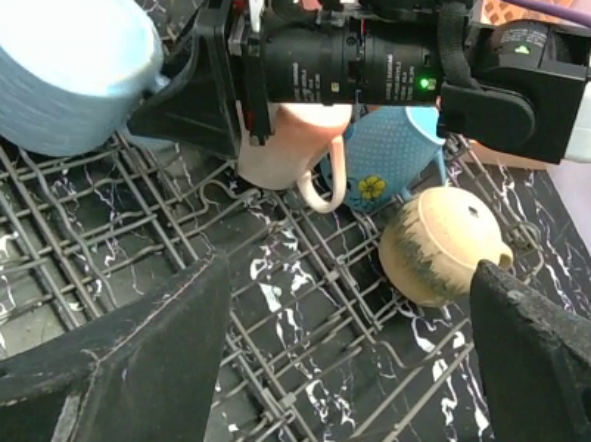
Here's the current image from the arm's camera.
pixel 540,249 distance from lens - 71.0 cm.
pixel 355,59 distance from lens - 32.9 cm.
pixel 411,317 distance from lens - 54.0 cm.
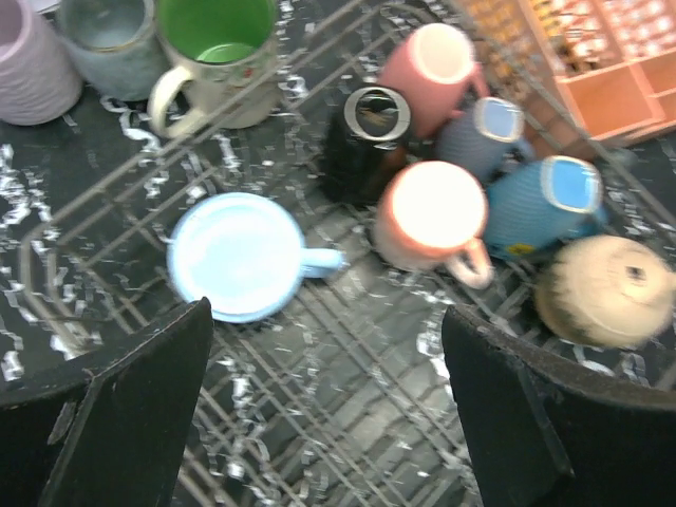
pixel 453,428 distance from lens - 40.4 cm.
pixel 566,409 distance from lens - 6.9 cm.
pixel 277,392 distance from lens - 39.5 cm.
